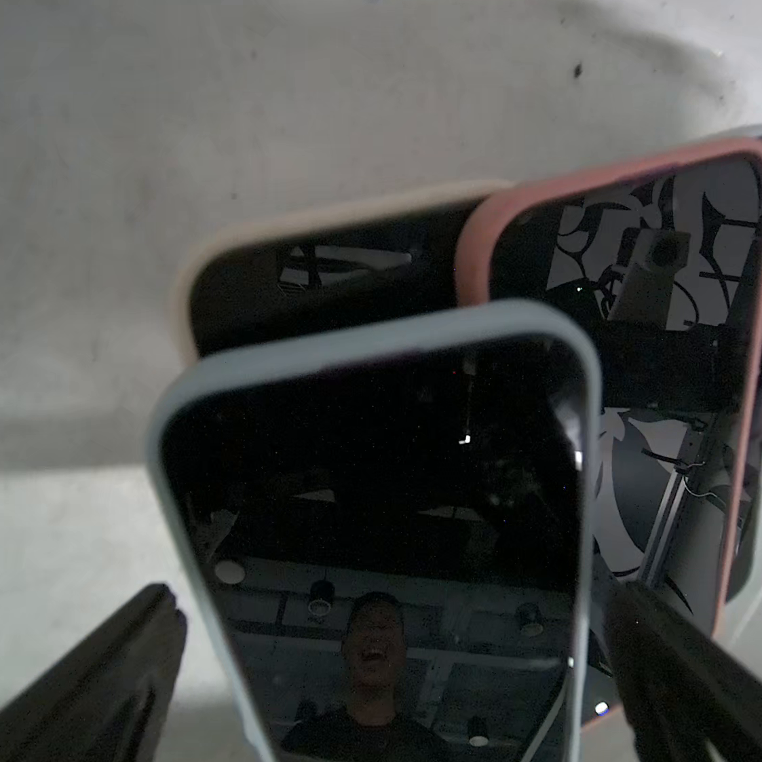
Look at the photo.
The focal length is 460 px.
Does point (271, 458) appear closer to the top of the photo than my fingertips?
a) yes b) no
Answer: a
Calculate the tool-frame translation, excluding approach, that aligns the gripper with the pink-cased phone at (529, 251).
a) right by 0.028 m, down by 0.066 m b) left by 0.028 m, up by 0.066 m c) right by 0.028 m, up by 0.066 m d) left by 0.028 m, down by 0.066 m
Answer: c
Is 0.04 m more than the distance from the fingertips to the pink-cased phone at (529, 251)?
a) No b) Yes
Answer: a
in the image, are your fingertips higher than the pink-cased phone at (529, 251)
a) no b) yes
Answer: a
